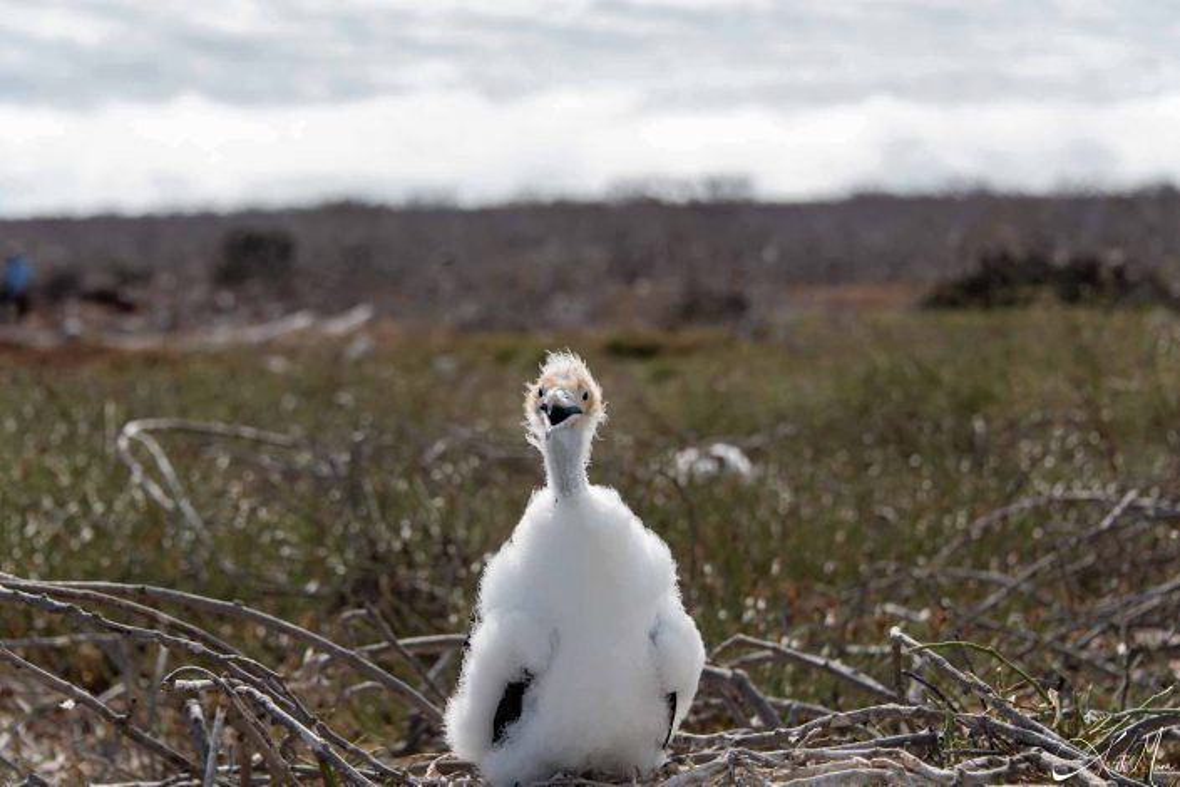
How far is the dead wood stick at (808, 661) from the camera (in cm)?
339.5
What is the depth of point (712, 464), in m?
6.277
